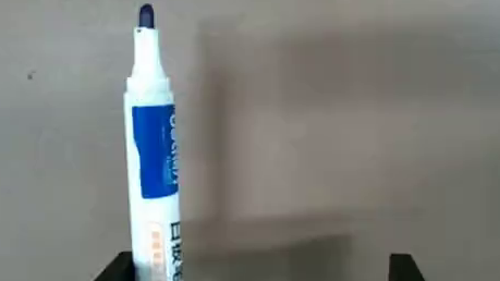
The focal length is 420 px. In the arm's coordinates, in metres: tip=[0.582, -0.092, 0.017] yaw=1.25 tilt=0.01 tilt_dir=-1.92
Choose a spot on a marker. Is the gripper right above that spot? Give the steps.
Marker: pixel (149, 100)
Going straight down, the gripper lands at: (271, 240)
Offset right in the image ≈ -0.030 m
Offset up in the image ≈ 0.062 m
Image right, in the arm's axes = (cos(yaw), sin(yaw)) = (cos(1.25), sin(1.25)) = (0.315, 0.949)
Image up, in the arm's axes = (-sin(yaw), cos(yaw)) = (-0.949, 0.315)
Move = offset right · image right + offset up · image up = -0.030 · (0.315, 0.949) + 0.062 · (-0.949, 0.315) = (-0.068, -0.009) m
New position = tip + move = (0.582, -0.092) + (-0.068, -0.009) = (0.514, -0.101) m
Distance to move = √((-0.068)² + (-0.009)²) = 0.069 m
Lined up (within 0.02 m)? 0.069 ≥ 0.02, so no
